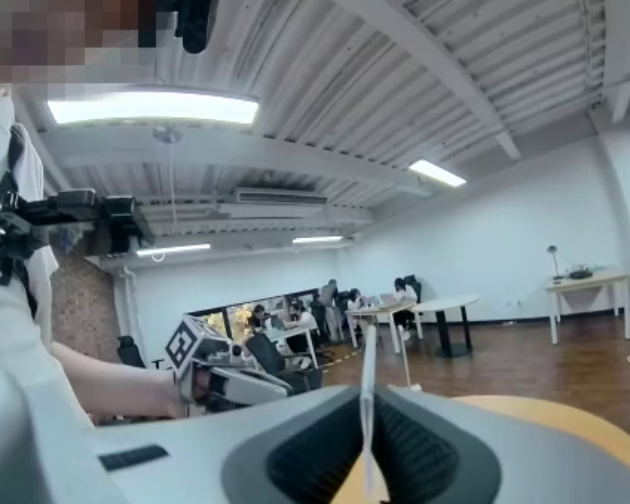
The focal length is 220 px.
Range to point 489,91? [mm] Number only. 1665
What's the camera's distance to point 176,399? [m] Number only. 0.247
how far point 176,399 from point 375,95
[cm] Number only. 252.0
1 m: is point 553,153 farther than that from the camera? Yes
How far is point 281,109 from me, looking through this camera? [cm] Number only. 204.9
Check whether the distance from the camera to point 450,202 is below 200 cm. No
